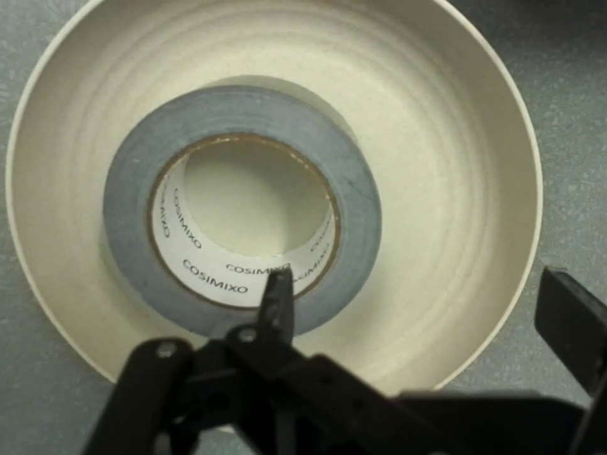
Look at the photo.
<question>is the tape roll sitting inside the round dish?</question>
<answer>yes, it is</answer>
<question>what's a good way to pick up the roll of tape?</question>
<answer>put one finger inside the hole and one outside, then pinch the ring wall gently and lift.</answer>
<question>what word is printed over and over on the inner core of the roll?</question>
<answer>cosimixo</answer>
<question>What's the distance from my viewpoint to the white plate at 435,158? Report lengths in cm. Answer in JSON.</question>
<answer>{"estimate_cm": 23.4}</answer>
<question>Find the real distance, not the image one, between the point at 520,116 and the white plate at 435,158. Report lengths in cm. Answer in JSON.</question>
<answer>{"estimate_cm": 4.8}</answer>
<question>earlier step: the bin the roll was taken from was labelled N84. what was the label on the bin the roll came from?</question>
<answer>the bin was labelled N84.</answer>
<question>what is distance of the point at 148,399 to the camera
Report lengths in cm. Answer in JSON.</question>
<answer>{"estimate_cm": 9.4}</answer>
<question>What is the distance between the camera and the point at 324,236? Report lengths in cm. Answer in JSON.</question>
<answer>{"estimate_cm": 24.0}</answer>
